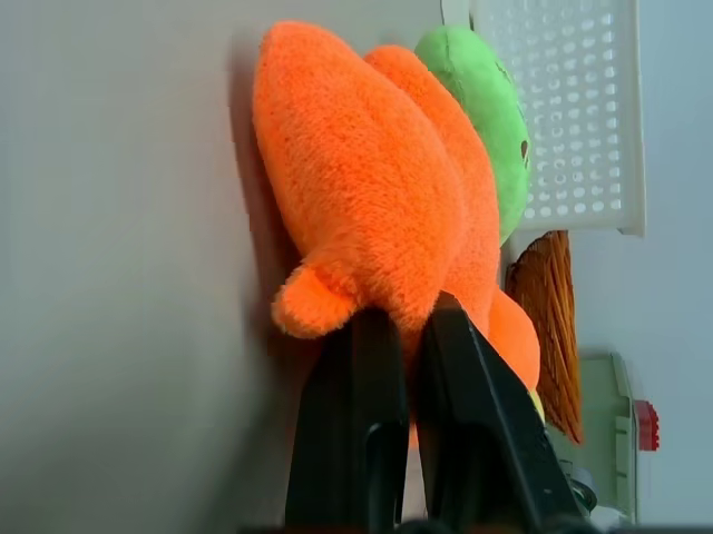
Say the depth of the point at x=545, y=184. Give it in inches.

roughly 16.4 in

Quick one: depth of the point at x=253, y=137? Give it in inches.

roughly 3.9 in

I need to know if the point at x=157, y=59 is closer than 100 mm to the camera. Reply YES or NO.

YES

